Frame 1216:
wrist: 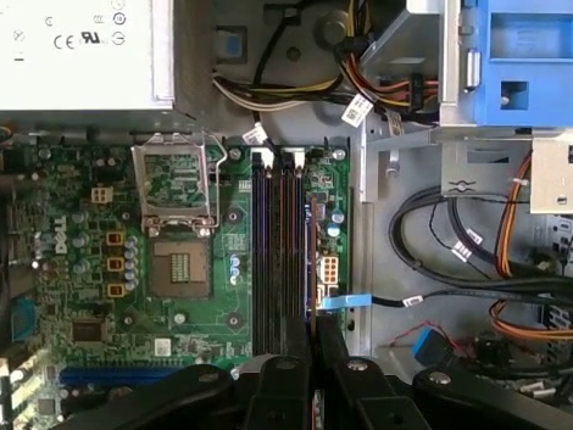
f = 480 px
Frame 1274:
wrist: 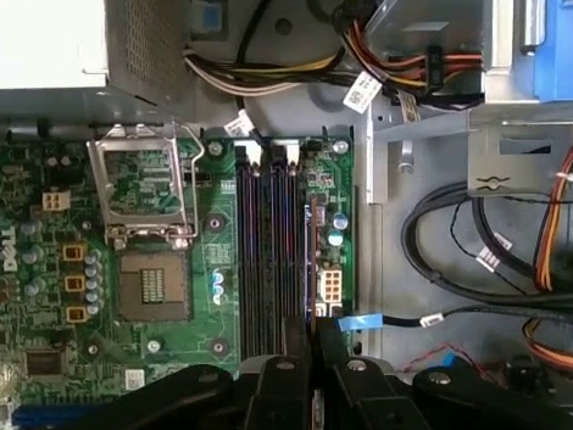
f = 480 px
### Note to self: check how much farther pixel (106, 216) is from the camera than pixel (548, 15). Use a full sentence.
Taking pixel (548, 15) as the reference, pixel (106, 216) is farther away by 0.143 meters.

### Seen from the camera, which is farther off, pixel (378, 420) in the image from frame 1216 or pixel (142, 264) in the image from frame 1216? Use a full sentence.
Looking at pixel (378, 420) in the image from frame 1216 and pixel (142, 264) in the image from frame 1216, the one further back is pixel (142, 264) in the image from frame 1216.

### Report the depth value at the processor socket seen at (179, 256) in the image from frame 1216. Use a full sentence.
Looking through the camera, the processor socket seen at (179, 256) in the image from frame 1216 is about 0.337 meters away.

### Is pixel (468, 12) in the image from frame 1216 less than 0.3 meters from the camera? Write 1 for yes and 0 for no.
1

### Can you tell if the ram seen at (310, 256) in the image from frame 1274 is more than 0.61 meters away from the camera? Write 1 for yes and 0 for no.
0

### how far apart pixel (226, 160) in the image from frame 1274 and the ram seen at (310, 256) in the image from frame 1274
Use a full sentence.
As the crow flies, pixel (226, 160) in the image from frame 1274 to the ram seen at (310, 256) in the image from frame 1274 is 0.073 meters.

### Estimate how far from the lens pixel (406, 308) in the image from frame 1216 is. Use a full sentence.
The range from the camera to pixel (406, 308) in the image from frame 1216 is 0.361 meters.

